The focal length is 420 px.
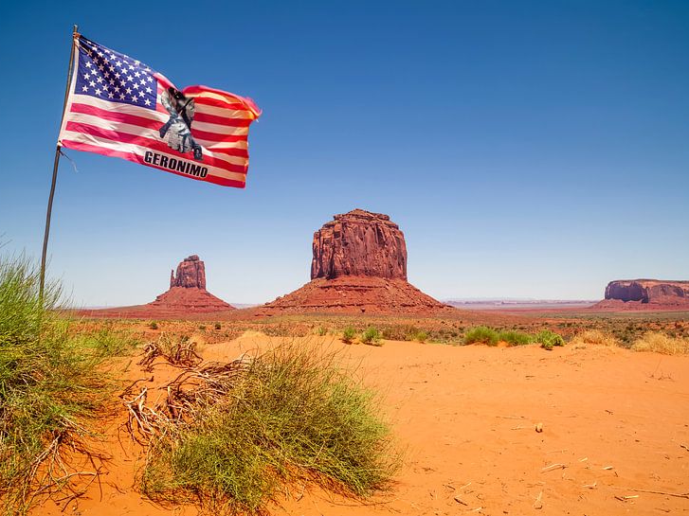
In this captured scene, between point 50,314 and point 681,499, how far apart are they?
22.5 ft

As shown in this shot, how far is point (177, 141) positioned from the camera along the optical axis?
6566 millimetres

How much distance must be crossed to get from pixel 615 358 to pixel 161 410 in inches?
566

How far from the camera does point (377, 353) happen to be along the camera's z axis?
18100mm

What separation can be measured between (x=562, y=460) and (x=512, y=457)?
63 centimetres

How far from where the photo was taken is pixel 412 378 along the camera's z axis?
38.8ft

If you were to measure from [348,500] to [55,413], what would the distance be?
8.68 ft

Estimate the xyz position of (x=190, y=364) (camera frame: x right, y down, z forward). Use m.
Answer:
(-1.96, 1.37, 5.40)

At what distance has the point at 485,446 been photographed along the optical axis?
20.0 feet

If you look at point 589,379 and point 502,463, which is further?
point 589,379

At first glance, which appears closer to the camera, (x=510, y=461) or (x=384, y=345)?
(x=510, y=461)

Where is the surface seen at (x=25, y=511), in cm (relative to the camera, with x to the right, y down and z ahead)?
(-216, 172, 289)

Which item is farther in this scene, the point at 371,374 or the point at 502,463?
the point at 371,374

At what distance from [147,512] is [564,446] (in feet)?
18.3

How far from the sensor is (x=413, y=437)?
254 inches

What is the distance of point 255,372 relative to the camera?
4.38 metres

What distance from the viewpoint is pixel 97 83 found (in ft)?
19.1

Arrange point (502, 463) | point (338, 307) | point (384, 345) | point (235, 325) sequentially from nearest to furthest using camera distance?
point (502, 463)
point (384, 345)
point (235, 325)
point (338, 307)

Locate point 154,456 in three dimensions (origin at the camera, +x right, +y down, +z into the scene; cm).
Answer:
(-162, 171, 363)

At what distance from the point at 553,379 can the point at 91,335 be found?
35.0 feet

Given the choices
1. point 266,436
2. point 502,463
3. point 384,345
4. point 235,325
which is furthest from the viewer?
point 235,325

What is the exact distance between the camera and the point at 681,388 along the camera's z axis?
9562 millimetres

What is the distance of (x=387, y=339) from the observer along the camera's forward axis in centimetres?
2460
